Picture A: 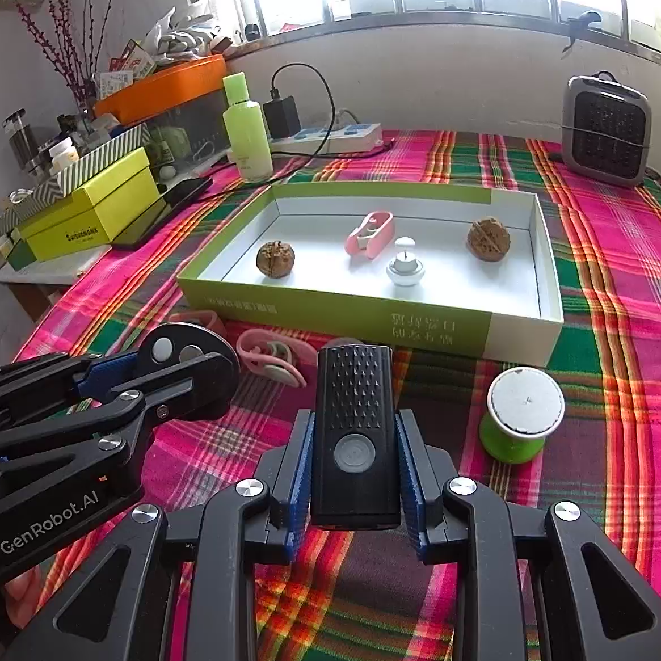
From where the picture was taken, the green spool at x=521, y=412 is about 124 mm away.
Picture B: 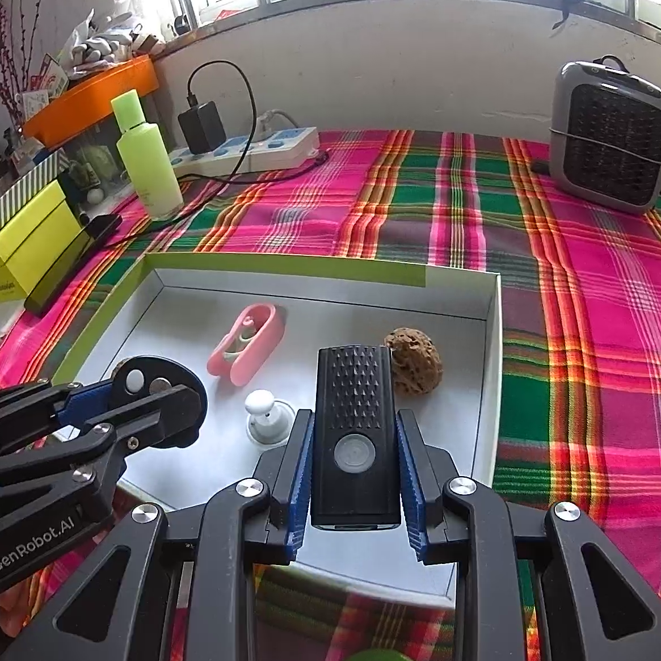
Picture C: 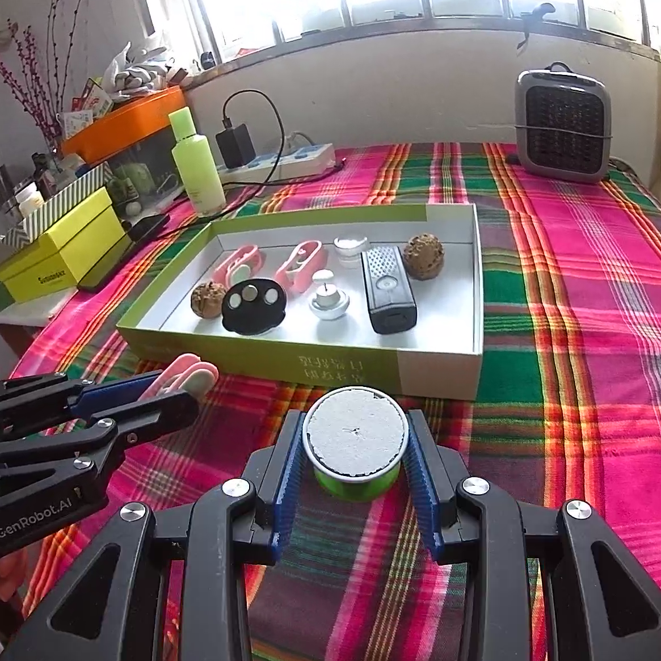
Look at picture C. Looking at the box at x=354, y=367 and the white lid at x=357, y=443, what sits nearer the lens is the white lid.
